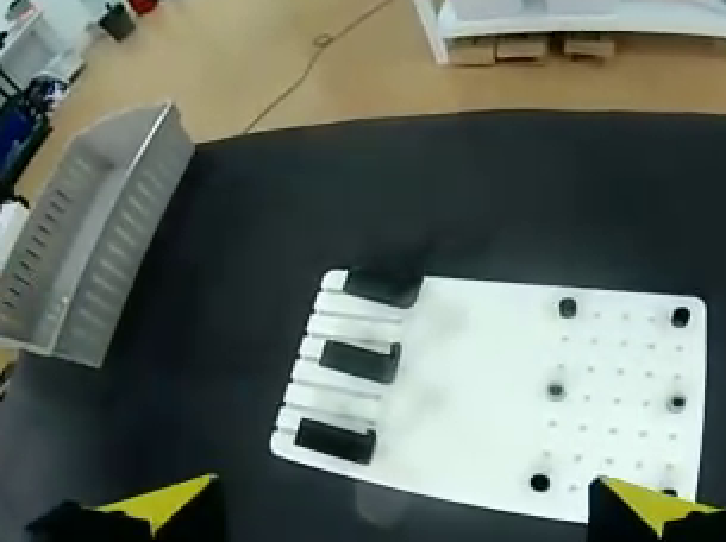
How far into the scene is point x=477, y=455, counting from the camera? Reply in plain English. Measured from the camera, point x=477, y=455 is 29.9 centimetres away.
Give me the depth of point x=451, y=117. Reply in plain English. The camera depth at point x=451, y=117 is 47.4 centimetres.
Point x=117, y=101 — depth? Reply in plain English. Relative to the camera, point x=117, y=101 sits at a depth of 279.2 centimetres.
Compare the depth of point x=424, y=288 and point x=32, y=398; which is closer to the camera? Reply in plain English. The nearer to the camera, of point x=424, y=288 and point x=32, y=398, is point x=424, y=288.
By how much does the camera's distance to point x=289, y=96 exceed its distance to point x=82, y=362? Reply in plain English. Compared with point x=82, y=362, point x=289, y=96 is farther from the lens by 151.9 centimetres.
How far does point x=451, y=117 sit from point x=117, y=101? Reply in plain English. As the crow flies, point x=117, y=101 to point x=451, y=117 is 299.4 centimetres.
